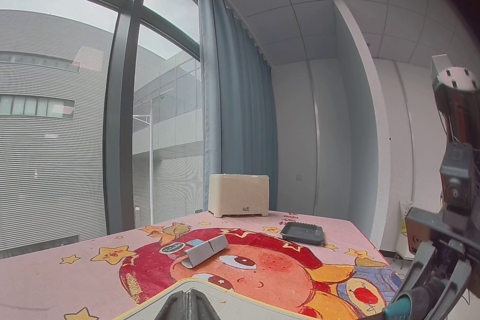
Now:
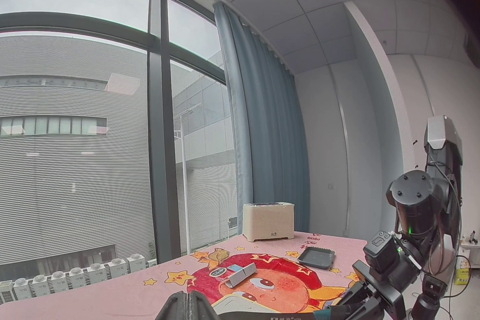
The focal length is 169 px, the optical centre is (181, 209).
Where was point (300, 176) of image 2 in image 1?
[270, 165]
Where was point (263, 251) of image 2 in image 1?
[235, 226]
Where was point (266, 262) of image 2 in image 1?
[240, 237]
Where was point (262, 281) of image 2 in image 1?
[238, 259]
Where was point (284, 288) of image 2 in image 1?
[272, 268]
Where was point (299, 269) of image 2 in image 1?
[285, 244]
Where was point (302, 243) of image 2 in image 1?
[279, 220]
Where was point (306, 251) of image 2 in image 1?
[287, 227]
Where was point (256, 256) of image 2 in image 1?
[225, 231]
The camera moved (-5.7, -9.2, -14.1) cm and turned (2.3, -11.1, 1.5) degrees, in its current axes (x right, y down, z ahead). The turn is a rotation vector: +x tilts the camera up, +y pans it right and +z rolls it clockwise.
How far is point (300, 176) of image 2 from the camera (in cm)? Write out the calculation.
In image 1: (270, 165)
Lens distortion: too large to triangulate
Depth by eye: about 196.3 cm
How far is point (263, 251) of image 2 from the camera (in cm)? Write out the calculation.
In image 1: (235, 226)
Lens distortion: too large to triangulate
Depth by eye: about 58.3 cm
